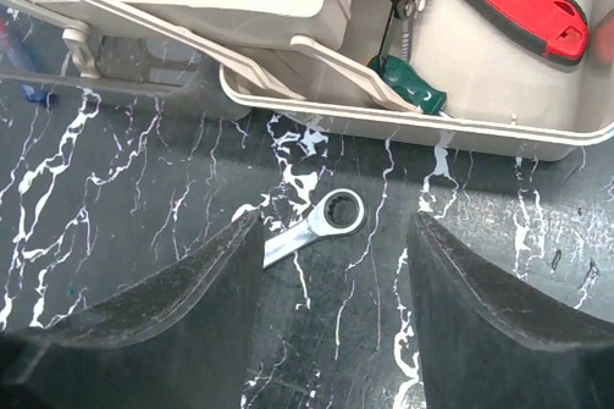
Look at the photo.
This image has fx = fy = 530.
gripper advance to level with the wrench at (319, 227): 0.117 m
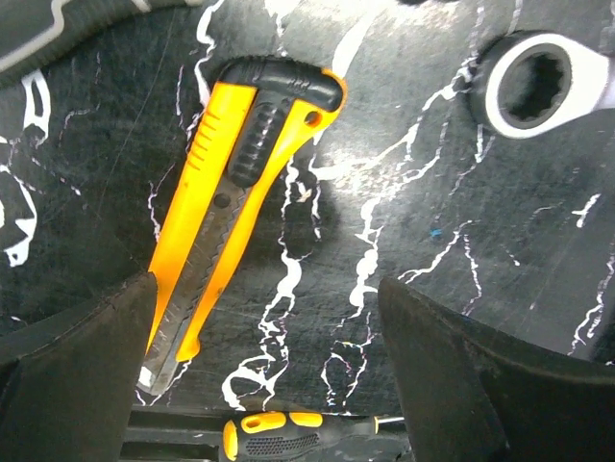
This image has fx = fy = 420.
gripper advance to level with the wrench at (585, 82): 0.051 m
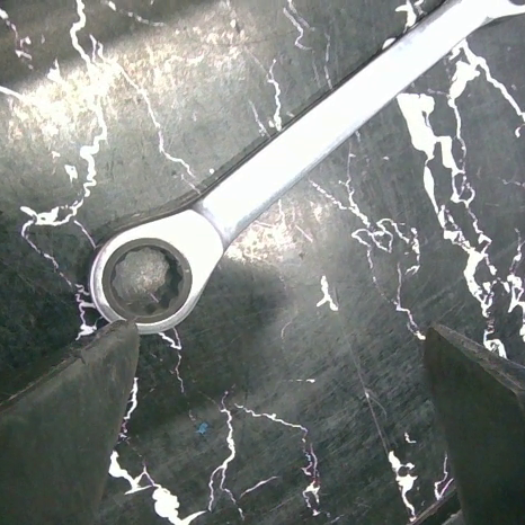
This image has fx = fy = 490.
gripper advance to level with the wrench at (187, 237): 0.030 m
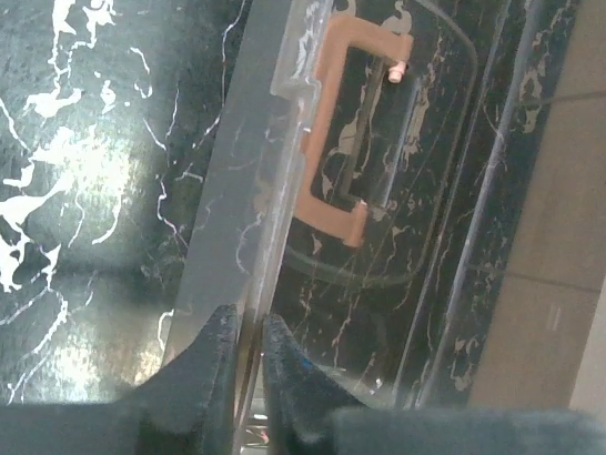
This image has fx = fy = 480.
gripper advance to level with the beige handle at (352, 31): 0.188 m
